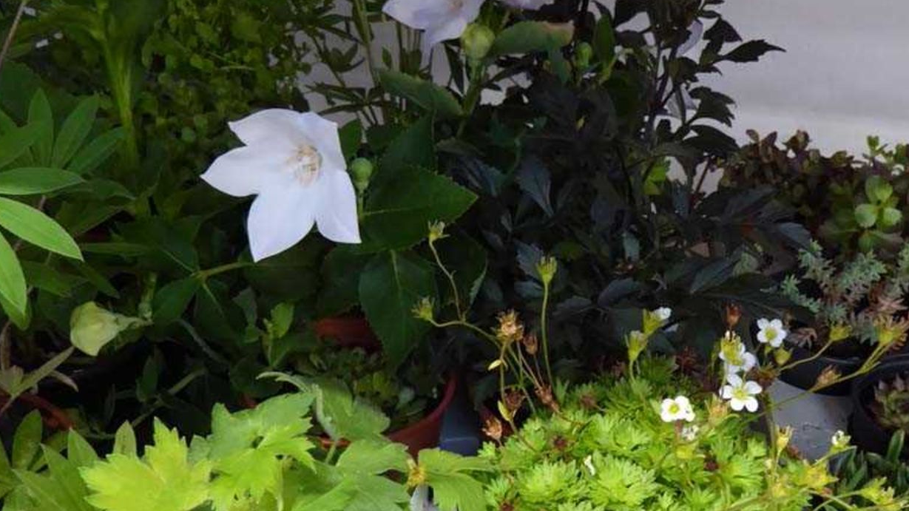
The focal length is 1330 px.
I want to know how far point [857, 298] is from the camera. 94.9 cm
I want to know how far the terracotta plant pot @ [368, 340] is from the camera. 87.2 cm
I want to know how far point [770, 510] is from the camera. 71.1 cm
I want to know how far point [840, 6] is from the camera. 109.7 cm
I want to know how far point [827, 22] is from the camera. 110.9 cm
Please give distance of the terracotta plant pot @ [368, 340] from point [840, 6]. 51.9 cm
